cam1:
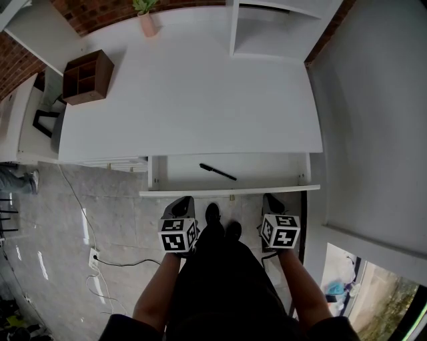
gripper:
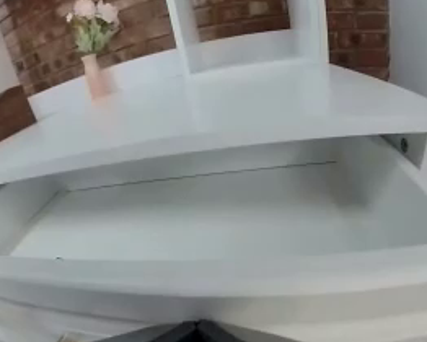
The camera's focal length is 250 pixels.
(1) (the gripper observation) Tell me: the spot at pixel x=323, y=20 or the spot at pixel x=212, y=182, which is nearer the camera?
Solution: the spot at pixel x=212, y=182
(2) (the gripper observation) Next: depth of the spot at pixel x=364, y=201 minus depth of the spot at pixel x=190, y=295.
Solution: 0.166 metres
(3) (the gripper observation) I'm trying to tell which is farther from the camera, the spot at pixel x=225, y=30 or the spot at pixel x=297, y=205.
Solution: the spot at pixel x=225, y=30
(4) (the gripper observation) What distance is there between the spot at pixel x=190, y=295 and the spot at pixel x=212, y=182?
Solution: 0.269 metres
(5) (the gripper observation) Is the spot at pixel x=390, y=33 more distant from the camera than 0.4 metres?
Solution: yes
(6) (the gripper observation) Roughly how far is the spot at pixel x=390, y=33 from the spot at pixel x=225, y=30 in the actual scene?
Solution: 0.523 metres
